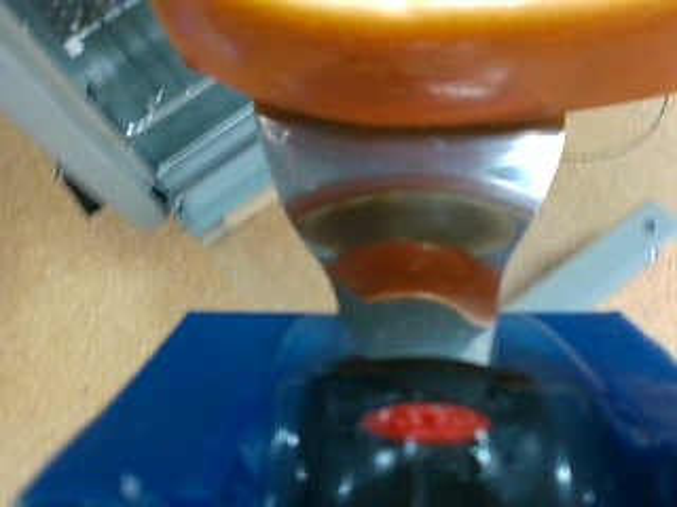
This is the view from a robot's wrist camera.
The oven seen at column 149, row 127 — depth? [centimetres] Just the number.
29.8
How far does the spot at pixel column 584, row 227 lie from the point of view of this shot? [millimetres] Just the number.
399
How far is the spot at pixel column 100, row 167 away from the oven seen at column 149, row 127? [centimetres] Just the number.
2.9
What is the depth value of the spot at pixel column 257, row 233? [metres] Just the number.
0.414
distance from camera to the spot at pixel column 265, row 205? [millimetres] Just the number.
417
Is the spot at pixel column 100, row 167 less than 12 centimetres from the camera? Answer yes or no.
No.
